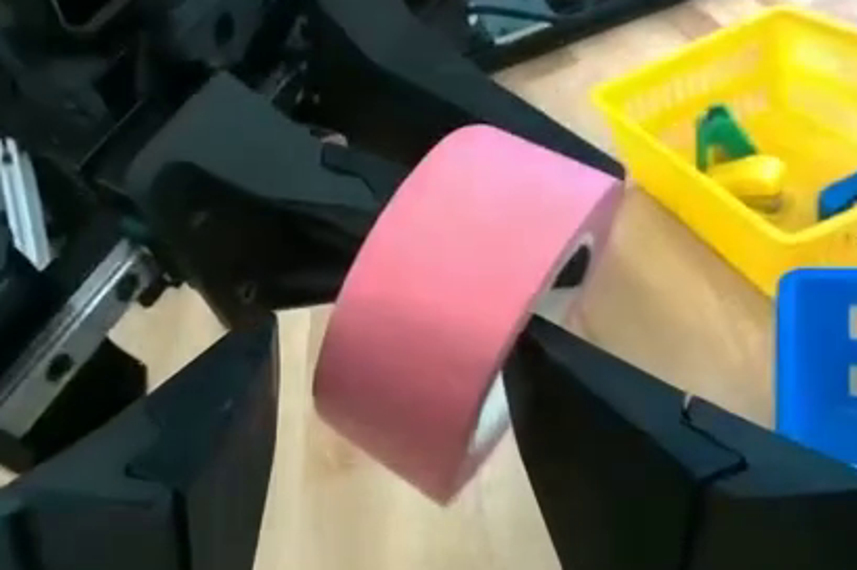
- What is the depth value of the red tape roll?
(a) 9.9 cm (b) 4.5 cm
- a
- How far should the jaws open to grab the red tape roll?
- 2.6 cm
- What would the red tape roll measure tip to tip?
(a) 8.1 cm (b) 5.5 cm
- b
